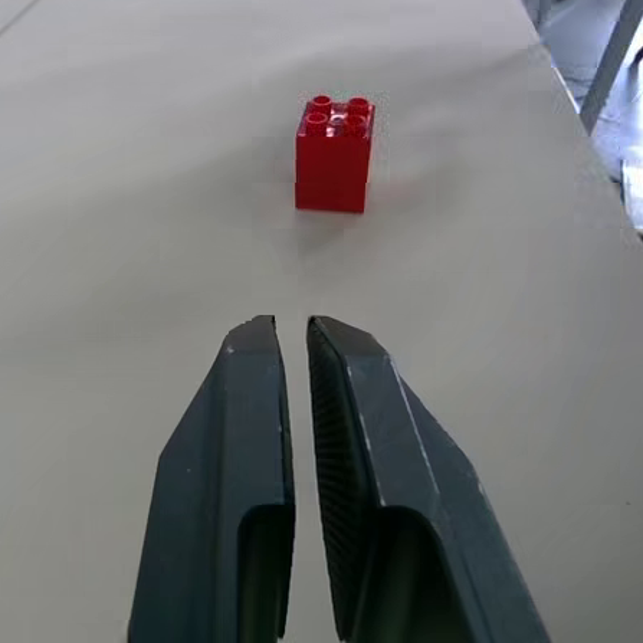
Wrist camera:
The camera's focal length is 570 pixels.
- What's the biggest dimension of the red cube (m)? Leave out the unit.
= 0.050
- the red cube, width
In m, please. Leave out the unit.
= 0.033
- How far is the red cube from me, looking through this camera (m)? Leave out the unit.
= 0.244
